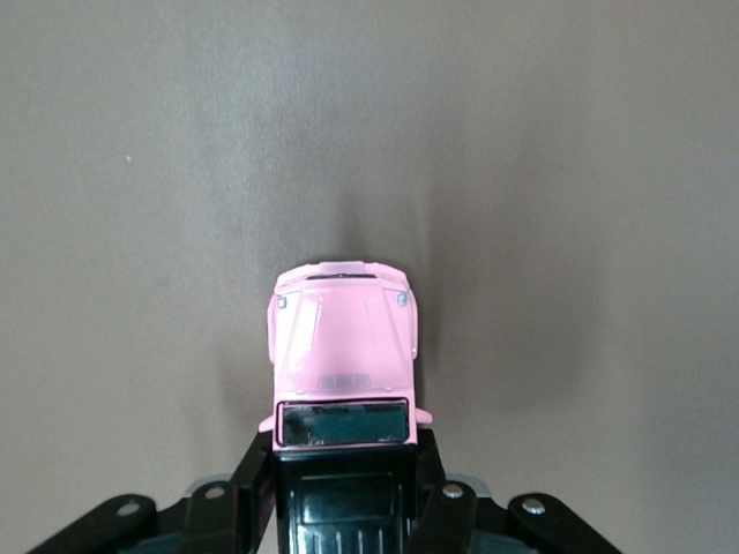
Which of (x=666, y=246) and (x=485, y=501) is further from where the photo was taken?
(x=666, y=246)

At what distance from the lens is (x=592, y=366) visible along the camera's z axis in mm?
176

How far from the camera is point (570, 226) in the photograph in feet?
0.546

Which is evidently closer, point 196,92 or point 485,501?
point 485,501

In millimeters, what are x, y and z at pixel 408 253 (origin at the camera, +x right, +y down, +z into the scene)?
(13, -11, 166)

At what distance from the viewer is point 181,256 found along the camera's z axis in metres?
0.163

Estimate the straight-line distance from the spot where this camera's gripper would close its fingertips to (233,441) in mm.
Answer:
46

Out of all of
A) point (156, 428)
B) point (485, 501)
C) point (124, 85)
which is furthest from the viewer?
point (156, 428)

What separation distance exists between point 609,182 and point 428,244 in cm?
7.0

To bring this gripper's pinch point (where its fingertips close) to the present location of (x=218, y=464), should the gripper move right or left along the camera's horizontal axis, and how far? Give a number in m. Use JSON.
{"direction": "left", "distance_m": 0.051}

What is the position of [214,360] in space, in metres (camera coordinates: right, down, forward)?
(-0.061, 0.030, 0.170)

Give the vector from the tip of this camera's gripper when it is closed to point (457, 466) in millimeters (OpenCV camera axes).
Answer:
(45, 13, 17)

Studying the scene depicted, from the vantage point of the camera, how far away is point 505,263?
0.551ft

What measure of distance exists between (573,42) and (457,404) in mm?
139

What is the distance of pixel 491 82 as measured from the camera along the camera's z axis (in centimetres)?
15.7

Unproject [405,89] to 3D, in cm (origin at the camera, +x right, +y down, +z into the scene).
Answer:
(1.1, -6.8, 15.6)

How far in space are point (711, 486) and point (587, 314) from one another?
95mm

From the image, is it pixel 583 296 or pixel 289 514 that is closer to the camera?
pixel 289 514

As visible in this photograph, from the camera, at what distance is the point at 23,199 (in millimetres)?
158

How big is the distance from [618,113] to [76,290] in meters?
0.208

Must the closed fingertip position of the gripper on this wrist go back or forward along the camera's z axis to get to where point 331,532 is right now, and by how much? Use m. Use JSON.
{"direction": "back", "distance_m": 0.030}

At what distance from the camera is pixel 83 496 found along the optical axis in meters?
0.177

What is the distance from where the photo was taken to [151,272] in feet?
0.538

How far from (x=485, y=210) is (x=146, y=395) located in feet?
0.482

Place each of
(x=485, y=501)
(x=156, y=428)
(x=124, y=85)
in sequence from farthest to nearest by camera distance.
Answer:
(x=156, y=428), (x=124, y=85), (x=485, y=501)

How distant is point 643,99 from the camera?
160mm

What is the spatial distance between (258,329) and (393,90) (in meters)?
0.100
